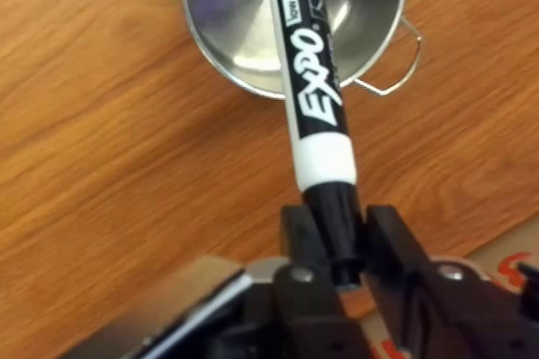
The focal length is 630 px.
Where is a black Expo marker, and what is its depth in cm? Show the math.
Position in the image: (324, 161)
Endpoints: (286, 111), (342, 102)
Size in pixels = sqrt((342 - 286)^2 + (111 - 102)^2) = 57 px
True size ≈ 1.7 cm
Depth = focal length * true size / size in pixels = 630 * 1.7 / 57 = 18.8 cm
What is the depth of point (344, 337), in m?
0.100
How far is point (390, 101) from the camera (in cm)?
36.2
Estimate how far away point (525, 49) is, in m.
0.362
